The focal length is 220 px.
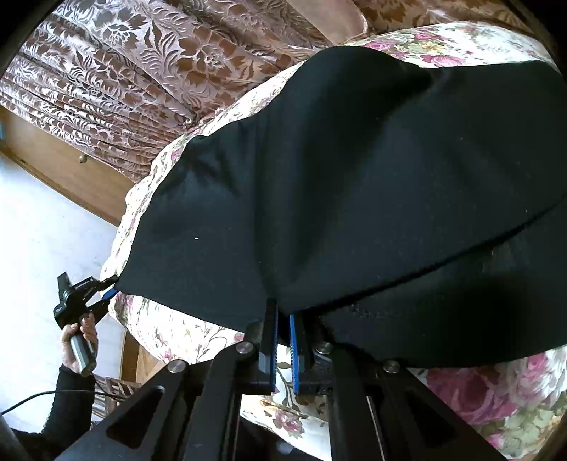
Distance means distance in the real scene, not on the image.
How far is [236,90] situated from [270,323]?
594 mm

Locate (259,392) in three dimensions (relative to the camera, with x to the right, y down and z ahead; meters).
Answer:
(-0.008, 0.052, 0.065)

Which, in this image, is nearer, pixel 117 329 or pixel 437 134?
pixel 437 134

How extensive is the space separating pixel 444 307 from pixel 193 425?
0.108m

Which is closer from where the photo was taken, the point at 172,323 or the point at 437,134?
the point at 437,134

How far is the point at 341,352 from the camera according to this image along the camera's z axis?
7.4cm

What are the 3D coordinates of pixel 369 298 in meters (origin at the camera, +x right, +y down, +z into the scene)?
(0.044, 0.026, 0.103)

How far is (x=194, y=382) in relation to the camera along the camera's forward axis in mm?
62

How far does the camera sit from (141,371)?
128.0 cm

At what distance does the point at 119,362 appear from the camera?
1.266m

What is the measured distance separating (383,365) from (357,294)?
44 mm

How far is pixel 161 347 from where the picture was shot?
0.212 meters

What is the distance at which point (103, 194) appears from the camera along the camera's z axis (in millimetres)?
1179

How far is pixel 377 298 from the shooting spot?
100 millimetres

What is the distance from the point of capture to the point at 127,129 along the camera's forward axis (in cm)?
54.2

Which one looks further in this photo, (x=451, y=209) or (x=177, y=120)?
(x=177, y=120)

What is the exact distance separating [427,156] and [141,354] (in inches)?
78.44

